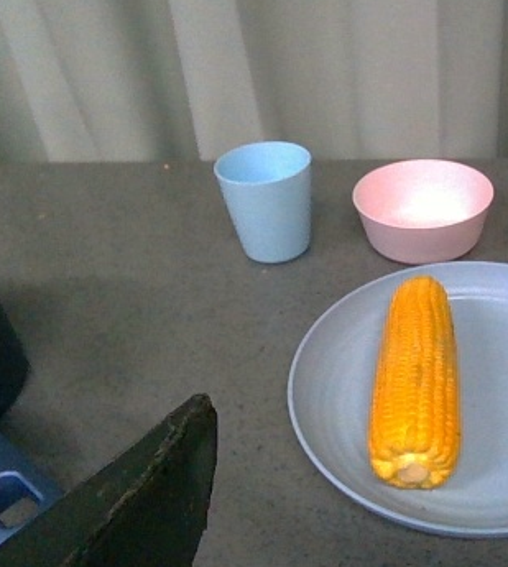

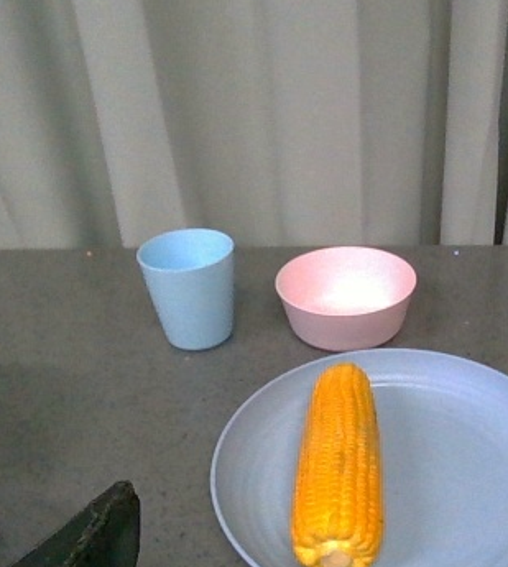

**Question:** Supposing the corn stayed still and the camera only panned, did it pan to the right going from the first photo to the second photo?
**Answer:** yes

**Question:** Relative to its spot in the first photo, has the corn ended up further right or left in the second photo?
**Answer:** left

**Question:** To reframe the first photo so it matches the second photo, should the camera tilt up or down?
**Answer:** up

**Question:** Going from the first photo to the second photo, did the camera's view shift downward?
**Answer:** no

